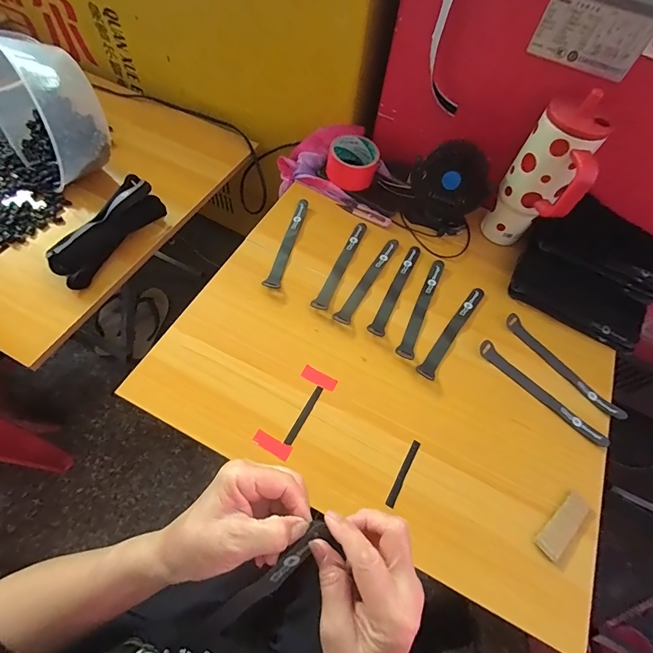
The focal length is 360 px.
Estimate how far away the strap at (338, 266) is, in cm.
57.8
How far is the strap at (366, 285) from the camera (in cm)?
56.7
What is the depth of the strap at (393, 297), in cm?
56.3
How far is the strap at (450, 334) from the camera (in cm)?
53.5
